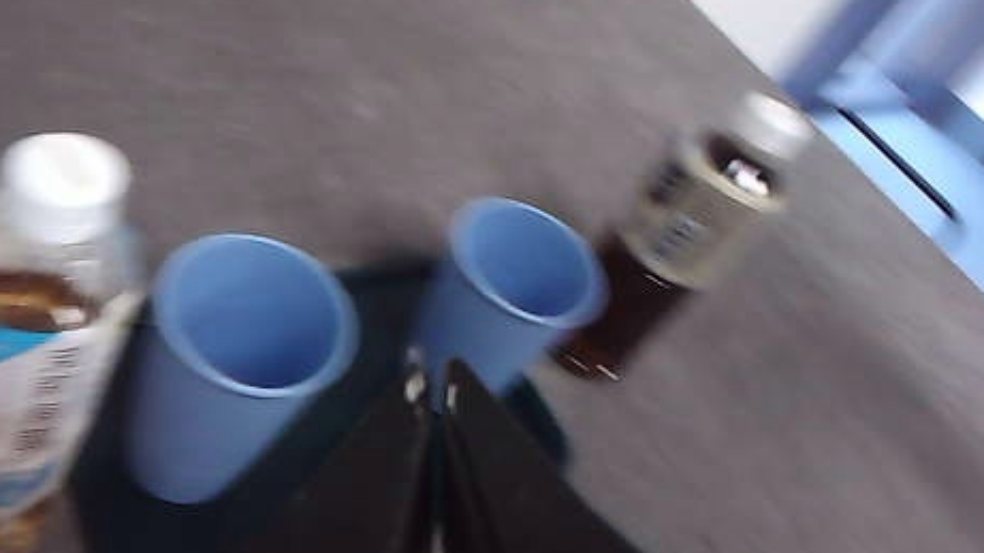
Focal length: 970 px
**Question:** From the camera's view, which way should the gripper move to get away from the bottle at (x=28, y=274): left or right?
**Answer:** right

**Question:** If the screen darkens row by row starting at the top, which of the bottle at (x=28, y=274) or the white cap at (x=62, y=180) goes dark first?
**Answer:** the white cap

**Question:** Is the white cap at (x=62, y=180) inside a full-height crop that spans from the image's left edge to the gripper?
**Answer:** yes

**Question:** Suppose the right side of the image were blacked out. Would the bottle at (x=28, y=274) be hidden?
**Answer:** no

